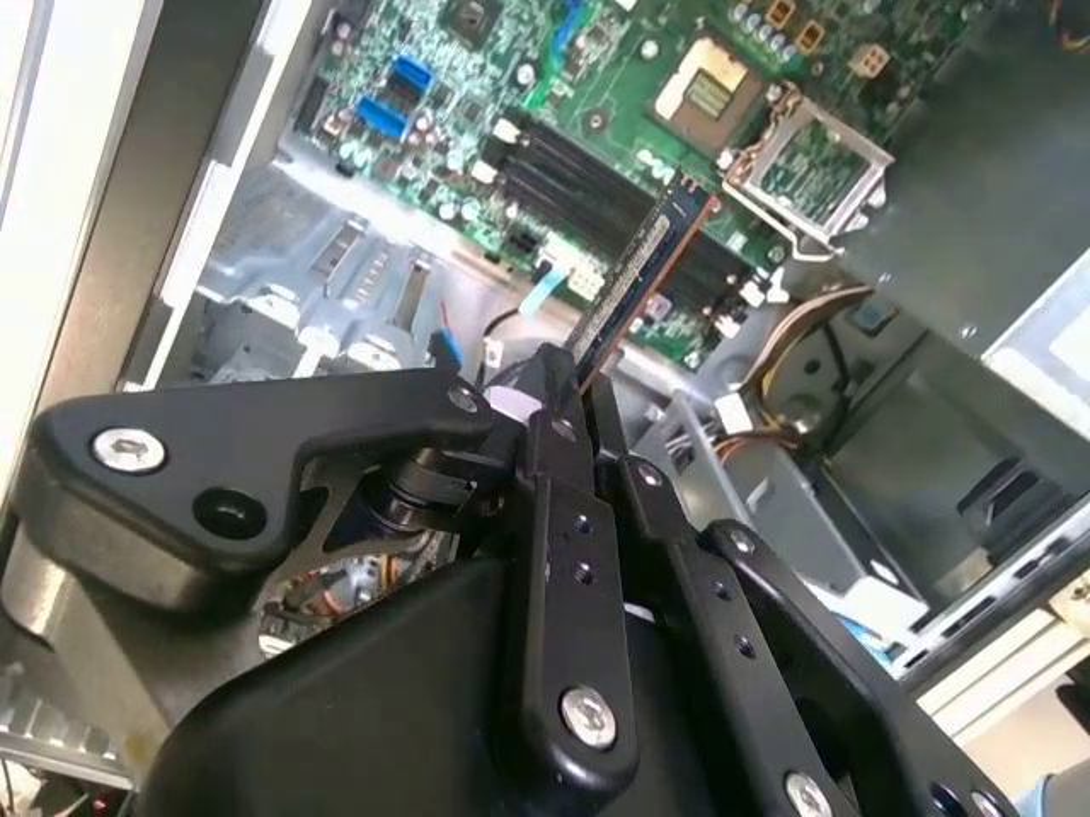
Query: Left or right: which direction should I push the processor chip at (712, 89) to close its gap with the photo's centre line? Format: JSON
Result: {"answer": "left"}
Query: Pushing the processor chip at (712, 89) rightward: does that bring it nearer the image centre? Format: JSON
Result: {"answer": "no"}
